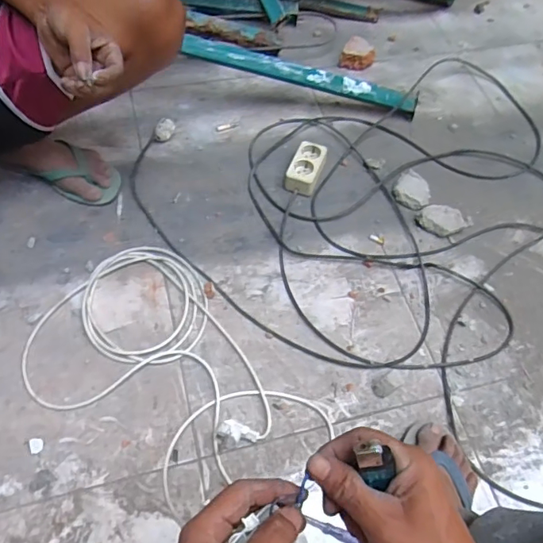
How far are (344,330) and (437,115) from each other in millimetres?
602

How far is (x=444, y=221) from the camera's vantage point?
938 mm

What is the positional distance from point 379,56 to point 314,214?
52.8cm

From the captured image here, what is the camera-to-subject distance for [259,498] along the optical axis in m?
0.34

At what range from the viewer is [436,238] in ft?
3.07

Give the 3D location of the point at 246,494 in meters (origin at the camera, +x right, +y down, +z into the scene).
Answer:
(-0.017, 0.151, 0.339)

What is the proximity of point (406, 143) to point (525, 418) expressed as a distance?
0.59 meters

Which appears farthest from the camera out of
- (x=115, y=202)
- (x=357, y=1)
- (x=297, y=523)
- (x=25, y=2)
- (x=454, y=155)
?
(x=357, y=1)

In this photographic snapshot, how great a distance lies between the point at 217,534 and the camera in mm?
319

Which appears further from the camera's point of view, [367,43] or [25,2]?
[367,43]

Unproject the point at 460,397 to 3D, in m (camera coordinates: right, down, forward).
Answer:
(0.297, 0.197, 0.786)

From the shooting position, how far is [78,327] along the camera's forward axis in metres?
0.81

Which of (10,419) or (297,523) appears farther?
(10,419)

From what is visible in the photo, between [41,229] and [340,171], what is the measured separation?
0.58 metres

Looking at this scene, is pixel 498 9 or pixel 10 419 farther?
pixel 498 9

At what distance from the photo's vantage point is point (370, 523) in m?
0.31

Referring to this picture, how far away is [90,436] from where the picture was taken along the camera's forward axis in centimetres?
72.3

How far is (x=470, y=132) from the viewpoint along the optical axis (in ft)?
3.67

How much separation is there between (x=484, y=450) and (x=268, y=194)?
0.57m

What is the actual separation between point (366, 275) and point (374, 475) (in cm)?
58.7

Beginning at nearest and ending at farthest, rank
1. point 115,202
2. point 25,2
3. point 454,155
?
point 25,2, point 115,202, point 454,155

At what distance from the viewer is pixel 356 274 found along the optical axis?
0.90 metres

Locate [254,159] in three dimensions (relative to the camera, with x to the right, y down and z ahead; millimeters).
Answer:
(-35, -226, 1019)
